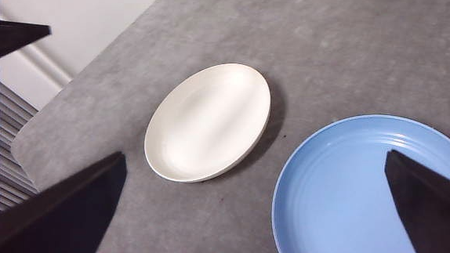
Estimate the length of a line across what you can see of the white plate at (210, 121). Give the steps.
Physical size ≈ 19.7 cm
Opposite edges: (158, 173), (259, 72)
Size in the image = √((259 − 158)² + (173 − 72)²) = 143 px
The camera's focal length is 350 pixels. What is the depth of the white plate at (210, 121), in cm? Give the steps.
Depth = focal length × physical size ÷ size in the image = 350 × 19.7 ÷ 143 = 48.2 cm
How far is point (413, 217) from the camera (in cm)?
10.4
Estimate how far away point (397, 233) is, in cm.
33.2
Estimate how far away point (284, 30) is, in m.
0.604
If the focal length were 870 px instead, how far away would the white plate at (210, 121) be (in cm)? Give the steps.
Depth = focal length × physical size ÷ size in the image = 870 × 19.7 ÷ 143 = 119.9 cm
